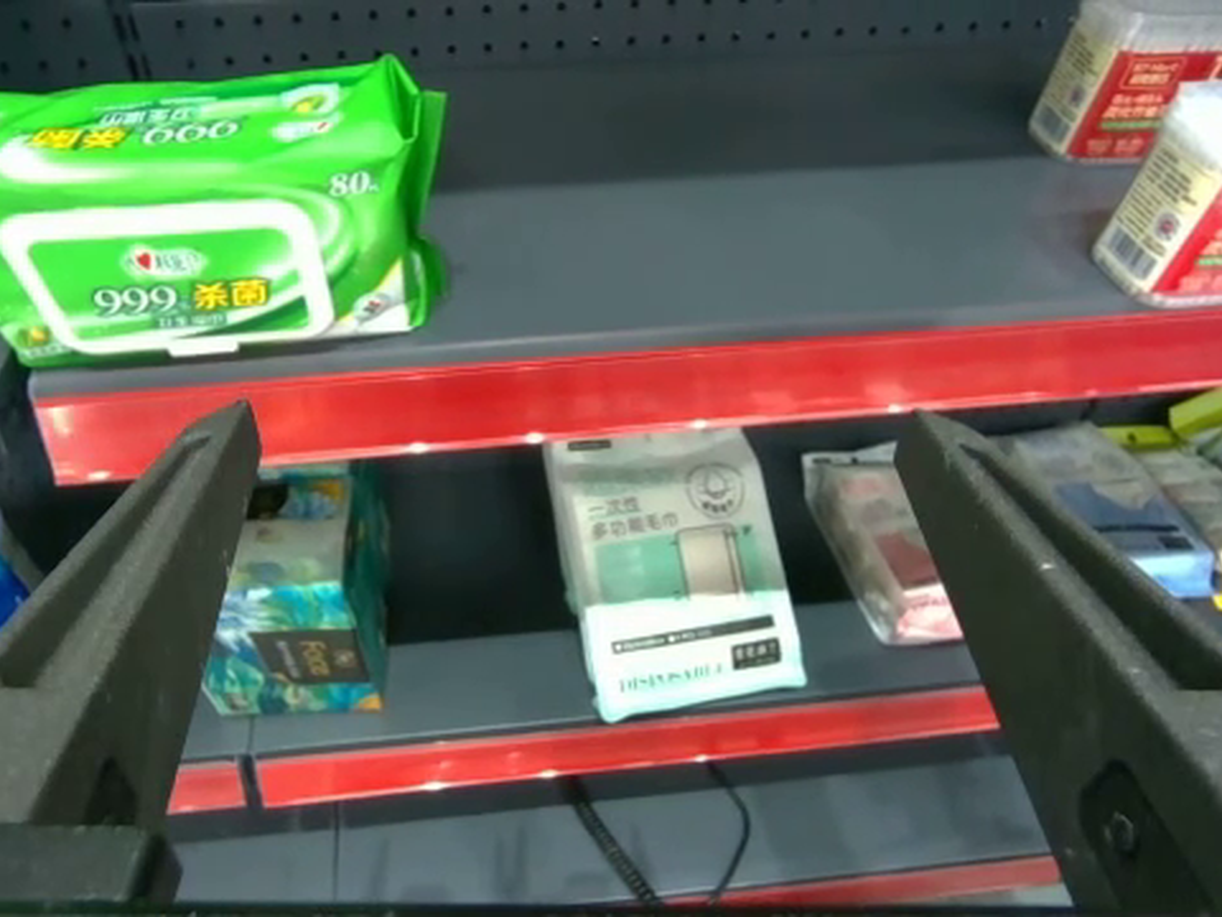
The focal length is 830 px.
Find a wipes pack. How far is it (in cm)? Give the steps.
Position in the image: (156, 210)
Opposite edges: (138, 83), (158, 354)
Size in the image = √((158 − 138)² + (354 − 83)²) = 272 px
Physical size ≈ 11.0 cm
Distance = focal length × physical size / size in the image = 830 × 11.0 / 272 = 33.6 cm
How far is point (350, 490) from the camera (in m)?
0.618
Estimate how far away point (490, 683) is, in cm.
72.1
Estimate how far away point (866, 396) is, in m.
0.390
